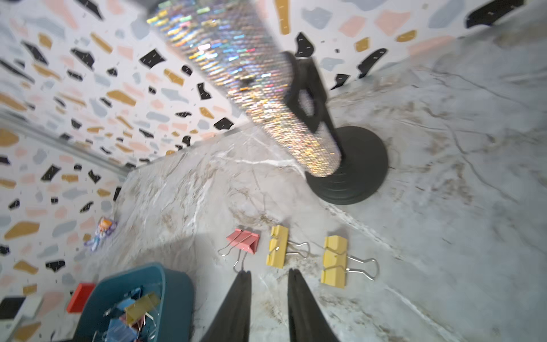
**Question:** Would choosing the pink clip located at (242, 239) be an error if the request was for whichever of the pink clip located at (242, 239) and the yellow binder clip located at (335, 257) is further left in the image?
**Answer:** No.

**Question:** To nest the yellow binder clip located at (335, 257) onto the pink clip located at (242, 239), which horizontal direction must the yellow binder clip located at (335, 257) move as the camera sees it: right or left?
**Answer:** Left.

